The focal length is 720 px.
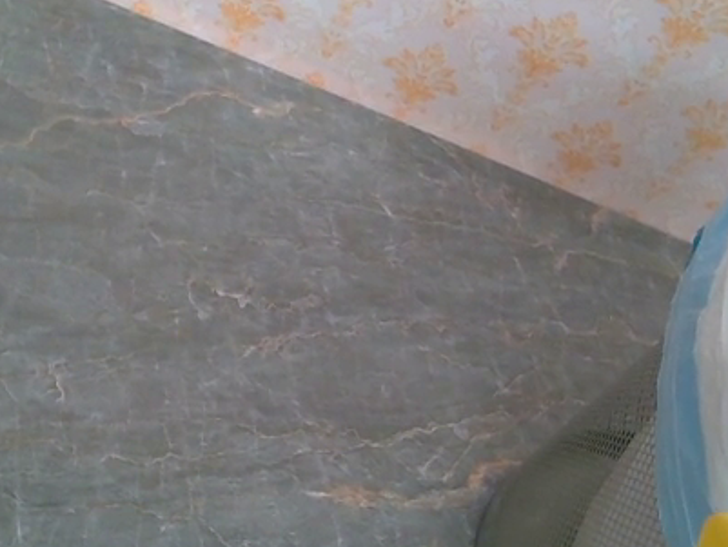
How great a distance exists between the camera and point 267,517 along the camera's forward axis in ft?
1.104

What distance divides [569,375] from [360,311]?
0.477 feet

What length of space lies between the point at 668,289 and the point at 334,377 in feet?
0.998

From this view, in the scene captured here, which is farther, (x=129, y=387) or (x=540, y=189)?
(x=540, y=189)

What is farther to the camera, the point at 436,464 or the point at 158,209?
the point at 158,209

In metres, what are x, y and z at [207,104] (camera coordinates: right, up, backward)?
(-0.109, 0.117, -0.492)

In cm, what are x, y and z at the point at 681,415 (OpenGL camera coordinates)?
(9.5, -4.3, -21.8)

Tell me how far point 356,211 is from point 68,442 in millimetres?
240

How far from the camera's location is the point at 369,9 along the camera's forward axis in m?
0.511

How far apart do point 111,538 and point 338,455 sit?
11.9cm

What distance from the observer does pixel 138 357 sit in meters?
0.359

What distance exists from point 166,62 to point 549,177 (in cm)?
31.0

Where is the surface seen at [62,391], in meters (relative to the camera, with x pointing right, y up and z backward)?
(-0.144, -0.057, -0.334)

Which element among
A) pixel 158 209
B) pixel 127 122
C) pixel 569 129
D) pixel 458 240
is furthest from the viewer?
pixel 569 129

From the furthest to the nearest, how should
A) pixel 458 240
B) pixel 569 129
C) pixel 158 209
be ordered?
pixel 569 129 → pixel 458 240 → pixel 158 209

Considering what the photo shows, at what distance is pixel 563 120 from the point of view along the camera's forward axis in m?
0.554

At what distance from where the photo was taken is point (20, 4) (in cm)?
48.1

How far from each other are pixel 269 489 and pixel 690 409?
0.204 metres

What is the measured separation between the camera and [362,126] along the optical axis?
540 mm

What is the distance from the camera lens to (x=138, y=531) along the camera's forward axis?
0.310m

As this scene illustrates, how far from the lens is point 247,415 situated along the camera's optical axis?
364 millimetres

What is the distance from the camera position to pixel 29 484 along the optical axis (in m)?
0.304

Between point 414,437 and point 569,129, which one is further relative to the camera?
point 569,129
